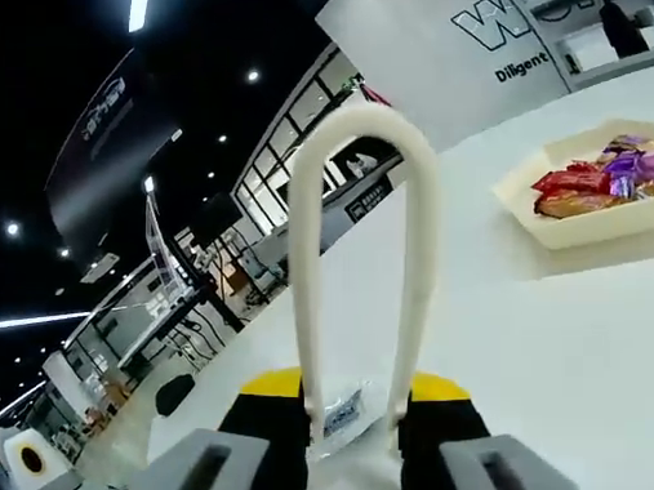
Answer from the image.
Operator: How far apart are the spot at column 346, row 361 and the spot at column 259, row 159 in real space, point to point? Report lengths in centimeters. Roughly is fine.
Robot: 535
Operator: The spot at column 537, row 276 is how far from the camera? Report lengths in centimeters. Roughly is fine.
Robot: 14
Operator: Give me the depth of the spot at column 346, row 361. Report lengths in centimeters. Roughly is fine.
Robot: 21
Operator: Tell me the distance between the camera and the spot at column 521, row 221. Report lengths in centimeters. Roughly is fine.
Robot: 16
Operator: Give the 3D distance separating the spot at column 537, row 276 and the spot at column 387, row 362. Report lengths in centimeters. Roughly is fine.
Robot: 12
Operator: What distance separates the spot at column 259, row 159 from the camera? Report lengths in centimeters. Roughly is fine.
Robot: 508
